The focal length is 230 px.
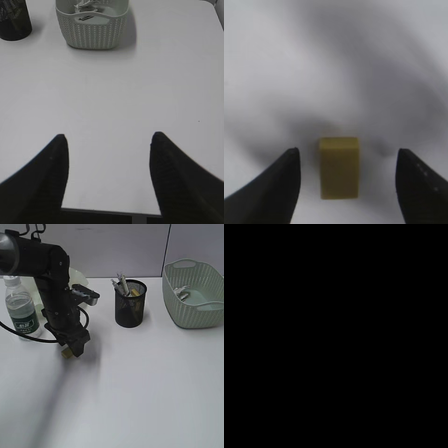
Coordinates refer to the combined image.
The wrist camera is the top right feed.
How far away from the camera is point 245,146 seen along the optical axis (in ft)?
0.432

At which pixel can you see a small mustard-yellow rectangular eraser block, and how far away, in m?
(339, 174), 0.126 m

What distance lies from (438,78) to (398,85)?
22 mm

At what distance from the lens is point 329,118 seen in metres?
0.128

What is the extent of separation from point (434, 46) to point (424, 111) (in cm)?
3.5

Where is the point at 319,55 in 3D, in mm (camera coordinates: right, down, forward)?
(-8, -29, 116)

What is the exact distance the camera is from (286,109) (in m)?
0.125

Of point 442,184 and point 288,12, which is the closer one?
point 442,184

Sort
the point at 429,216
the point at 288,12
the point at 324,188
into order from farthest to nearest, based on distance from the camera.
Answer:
the point at 324,188 → the point at 288,12 → the point at 429,216

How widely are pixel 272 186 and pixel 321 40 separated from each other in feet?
0.231

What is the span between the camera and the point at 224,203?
7.4 centimetres

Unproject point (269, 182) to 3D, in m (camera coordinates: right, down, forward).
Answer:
(-0.024, 0.026, 0.086)

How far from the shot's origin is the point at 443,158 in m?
0.139

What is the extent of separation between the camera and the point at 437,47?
11.7cm

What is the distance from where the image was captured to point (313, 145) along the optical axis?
13.3 centimetres

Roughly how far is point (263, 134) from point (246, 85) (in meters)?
0.029

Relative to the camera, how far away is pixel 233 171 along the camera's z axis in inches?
5.37

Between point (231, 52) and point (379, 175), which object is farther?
point (379, 175)
